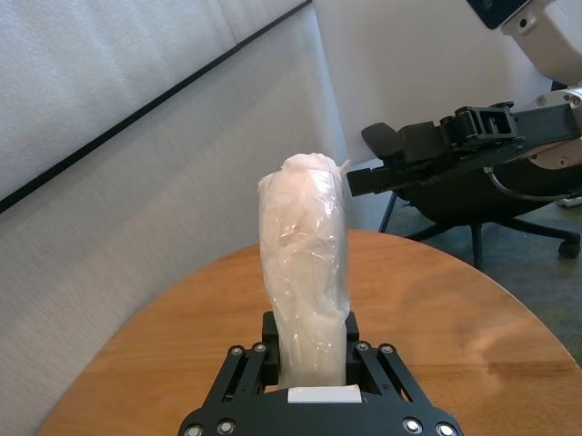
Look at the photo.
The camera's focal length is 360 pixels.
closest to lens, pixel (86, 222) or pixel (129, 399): pixel (129, 399)
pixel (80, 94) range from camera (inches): 19.3
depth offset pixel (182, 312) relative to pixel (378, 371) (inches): 15.8
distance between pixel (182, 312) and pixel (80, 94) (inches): 13.4
